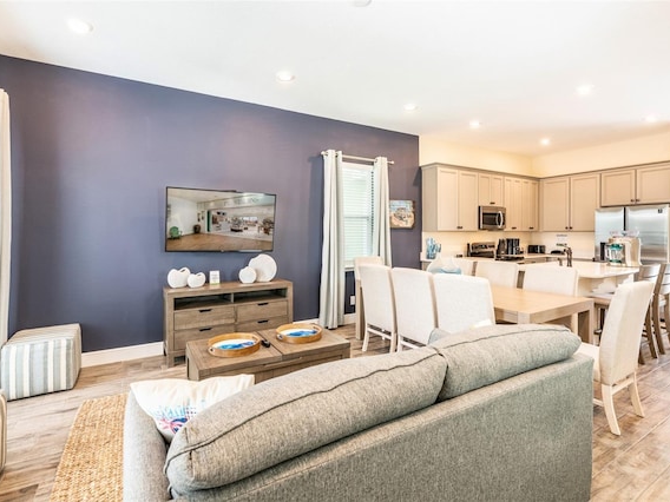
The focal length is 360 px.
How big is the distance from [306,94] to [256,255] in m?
1.91

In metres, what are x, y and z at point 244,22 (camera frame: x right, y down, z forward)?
(-0.66, -1.67, 2.64)

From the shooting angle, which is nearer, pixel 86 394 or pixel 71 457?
pixel 71 457

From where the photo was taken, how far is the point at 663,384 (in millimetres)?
2843

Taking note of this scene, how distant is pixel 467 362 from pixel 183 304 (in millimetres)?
3200

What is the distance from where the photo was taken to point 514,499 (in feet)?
3.90

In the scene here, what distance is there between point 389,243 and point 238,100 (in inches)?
105

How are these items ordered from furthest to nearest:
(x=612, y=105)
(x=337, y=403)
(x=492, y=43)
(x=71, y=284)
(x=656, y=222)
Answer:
(x=656, y=222)
(x=612, y=105)
(x=71, y=284)
(x=492, y=43)
(x=337, y=403)

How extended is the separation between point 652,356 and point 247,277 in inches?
165

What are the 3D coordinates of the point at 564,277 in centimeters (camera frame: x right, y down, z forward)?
(198, 23, 301)

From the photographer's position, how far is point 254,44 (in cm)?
291

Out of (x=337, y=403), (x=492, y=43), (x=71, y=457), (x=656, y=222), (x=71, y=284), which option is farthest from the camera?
(x=656, y=222)

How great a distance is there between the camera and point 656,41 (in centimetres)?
275

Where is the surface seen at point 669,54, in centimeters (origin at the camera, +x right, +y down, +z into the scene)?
(285, -167, 295)

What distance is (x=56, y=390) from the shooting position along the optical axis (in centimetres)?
291

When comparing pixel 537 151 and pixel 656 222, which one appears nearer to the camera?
pixel 656 222

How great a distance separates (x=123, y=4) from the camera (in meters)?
2.44

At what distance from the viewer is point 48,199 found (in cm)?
333

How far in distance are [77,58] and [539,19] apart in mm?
3764

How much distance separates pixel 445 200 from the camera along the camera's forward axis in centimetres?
543

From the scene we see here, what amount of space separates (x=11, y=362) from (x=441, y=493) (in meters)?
3.25

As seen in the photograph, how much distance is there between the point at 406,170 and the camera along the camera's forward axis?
17.9 ft

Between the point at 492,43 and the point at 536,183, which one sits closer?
the point at 492,43
